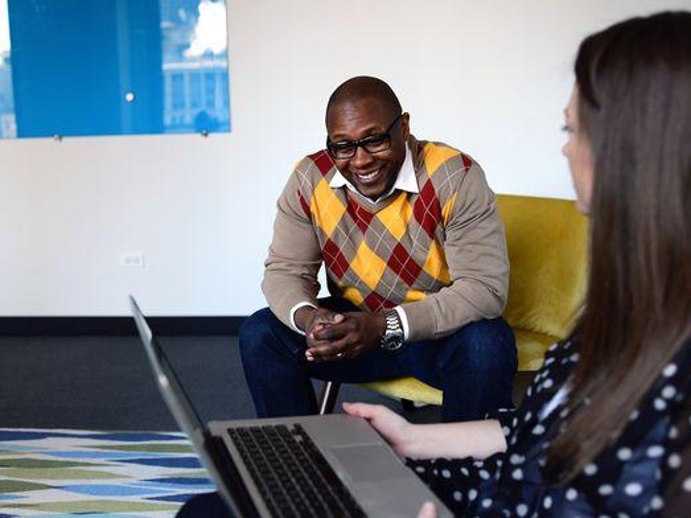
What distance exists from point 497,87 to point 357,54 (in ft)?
2.11

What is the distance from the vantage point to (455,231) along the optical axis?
1967 millimetres

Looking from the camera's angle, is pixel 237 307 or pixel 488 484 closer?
pixel 488 484

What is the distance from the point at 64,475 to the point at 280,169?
6.04 feet

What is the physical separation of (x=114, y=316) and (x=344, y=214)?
2.26 metres

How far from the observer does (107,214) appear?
387cm

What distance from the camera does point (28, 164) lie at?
3858 millimetres

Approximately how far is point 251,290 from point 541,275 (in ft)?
6.26

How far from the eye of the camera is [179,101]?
3726mm

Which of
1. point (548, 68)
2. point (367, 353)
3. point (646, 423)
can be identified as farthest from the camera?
point (548, 68)

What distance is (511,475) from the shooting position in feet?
3.10

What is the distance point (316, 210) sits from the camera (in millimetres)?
2072

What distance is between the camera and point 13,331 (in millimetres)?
4010

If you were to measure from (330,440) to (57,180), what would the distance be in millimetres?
3111

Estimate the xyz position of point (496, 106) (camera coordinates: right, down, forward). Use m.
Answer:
(0.67, -0.68, 3.60)

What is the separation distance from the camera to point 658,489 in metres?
0.72

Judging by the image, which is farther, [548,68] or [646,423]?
[548,68]

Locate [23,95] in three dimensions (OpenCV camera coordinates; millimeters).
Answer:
(-1517, -768, 3784)

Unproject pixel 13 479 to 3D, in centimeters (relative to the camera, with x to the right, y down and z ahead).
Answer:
(-94, 62, 228)

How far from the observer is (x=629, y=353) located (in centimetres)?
77

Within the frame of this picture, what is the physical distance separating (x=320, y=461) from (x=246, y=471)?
0.10m

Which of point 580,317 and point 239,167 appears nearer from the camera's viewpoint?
point 580,317

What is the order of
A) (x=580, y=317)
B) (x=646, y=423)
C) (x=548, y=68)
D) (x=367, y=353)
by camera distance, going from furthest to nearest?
(x=548, y=68) > (x=367, y=353) > (x=580, y=317) > (x=646, y=423)
